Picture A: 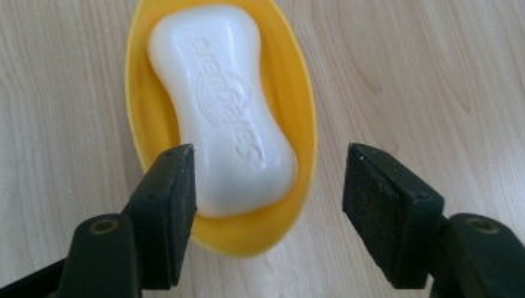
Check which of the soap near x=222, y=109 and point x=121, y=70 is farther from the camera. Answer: point x=121, y=70
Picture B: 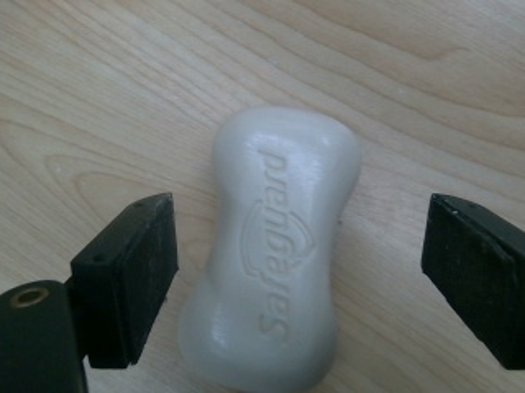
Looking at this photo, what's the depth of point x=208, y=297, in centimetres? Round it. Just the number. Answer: 11
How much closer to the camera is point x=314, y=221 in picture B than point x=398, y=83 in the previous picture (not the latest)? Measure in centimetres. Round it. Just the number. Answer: 11
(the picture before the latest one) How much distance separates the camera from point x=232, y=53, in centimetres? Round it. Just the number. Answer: 13
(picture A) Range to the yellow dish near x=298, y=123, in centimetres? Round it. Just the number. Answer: 14
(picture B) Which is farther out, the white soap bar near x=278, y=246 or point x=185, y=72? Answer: point x=185, y=72
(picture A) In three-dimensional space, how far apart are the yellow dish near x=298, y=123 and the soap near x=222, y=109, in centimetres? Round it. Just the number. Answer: 3
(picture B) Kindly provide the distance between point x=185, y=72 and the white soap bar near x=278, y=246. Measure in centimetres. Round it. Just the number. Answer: 9
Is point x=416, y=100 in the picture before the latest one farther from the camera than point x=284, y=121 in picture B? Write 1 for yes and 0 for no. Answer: 1
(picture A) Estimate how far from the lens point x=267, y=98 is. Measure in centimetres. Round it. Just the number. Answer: 14
